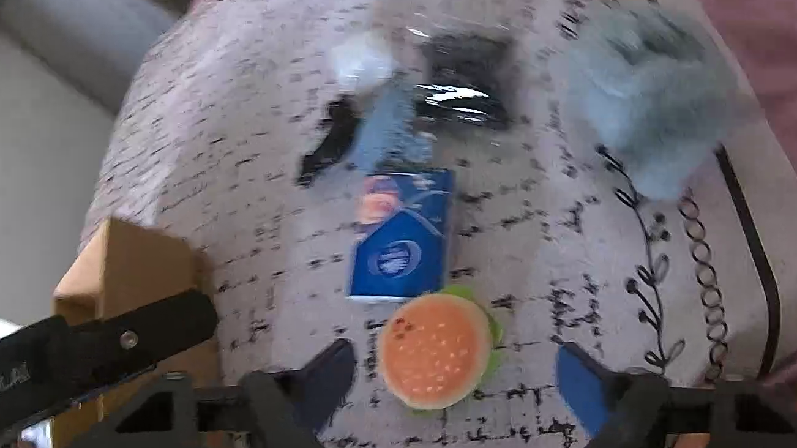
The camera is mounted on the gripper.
What's the plush burger's width?
Answer: 1.9in.
ok so the box and the plush burger, which one is further away from the camera in this shot
Answer: The box.
Can you estimate how far the box located at (x=135, y=262) is from the plush burger located at (x=435, y=357)?
Answer: 8.8in.
